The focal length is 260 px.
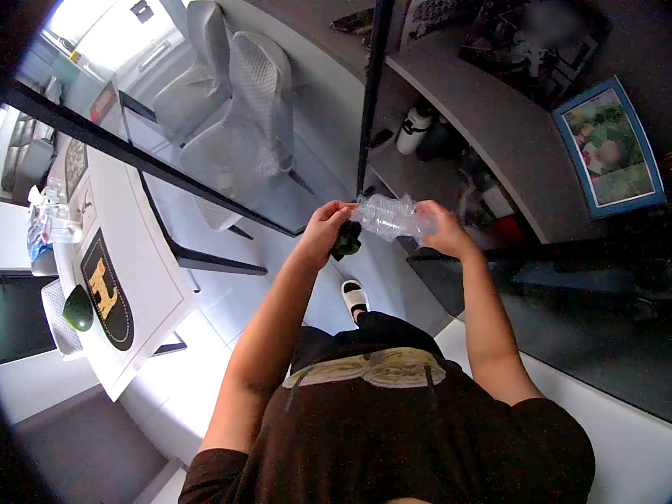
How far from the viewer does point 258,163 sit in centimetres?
96.2

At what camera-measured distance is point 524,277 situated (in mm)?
623

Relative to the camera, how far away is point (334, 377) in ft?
0.76

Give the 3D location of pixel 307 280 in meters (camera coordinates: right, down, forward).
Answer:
(-0.041, 0.042, 0.376)

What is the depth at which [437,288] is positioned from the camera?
1.29 m

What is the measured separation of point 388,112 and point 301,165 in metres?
0.83

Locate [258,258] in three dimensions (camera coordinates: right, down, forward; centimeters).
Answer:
(-44.2, 3.4, 143.4)

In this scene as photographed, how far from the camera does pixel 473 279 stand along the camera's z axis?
1.261 ft

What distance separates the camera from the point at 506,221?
2.243ft

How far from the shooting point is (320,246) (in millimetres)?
382

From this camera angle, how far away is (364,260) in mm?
1333

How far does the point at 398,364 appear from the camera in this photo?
0.782 ft

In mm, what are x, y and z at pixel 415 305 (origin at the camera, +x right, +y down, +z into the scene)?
(430, 293, 1334)
